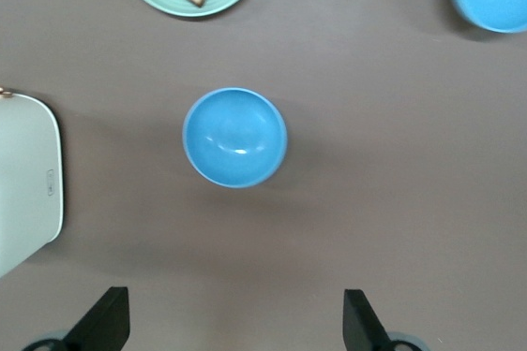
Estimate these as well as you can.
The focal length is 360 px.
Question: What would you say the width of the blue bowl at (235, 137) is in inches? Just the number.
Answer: 5.5

